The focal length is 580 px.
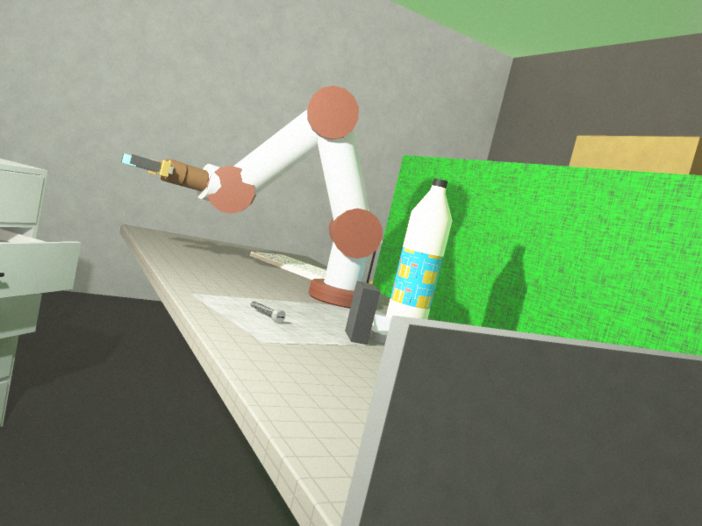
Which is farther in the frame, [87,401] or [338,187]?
[87,401]

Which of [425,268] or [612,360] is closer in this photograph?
[612,360]

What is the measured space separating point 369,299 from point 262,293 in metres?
0.321

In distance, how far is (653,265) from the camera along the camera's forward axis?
120.9 cm

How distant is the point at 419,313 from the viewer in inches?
47.66

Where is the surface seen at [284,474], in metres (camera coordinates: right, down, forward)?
(-0.056, 0.178, 0.486)

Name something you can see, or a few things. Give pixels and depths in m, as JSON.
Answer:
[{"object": "bolt", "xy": [274, 315], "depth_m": 0.953}, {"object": "box", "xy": [361, 312], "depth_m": 0.946}, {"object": "bottle", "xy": [421, 255], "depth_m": 1.194}]

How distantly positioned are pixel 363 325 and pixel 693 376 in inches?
21.01

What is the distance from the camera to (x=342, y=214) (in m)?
1.219

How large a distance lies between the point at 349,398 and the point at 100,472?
54.86 inches

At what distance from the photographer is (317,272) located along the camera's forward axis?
1.563m

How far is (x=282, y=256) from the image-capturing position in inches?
68.14

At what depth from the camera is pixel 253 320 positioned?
941 millimetres

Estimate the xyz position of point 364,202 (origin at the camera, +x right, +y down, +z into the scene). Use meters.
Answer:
(0.029, -0.130, 1.251)

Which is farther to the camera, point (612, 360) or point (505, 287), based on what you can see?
point (505, 287)

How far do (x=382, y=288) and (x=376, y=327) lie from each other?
1027mm

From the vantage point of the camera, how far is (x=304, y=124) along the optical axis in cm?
122.4

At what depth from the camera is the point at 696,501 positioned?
1.743 ft
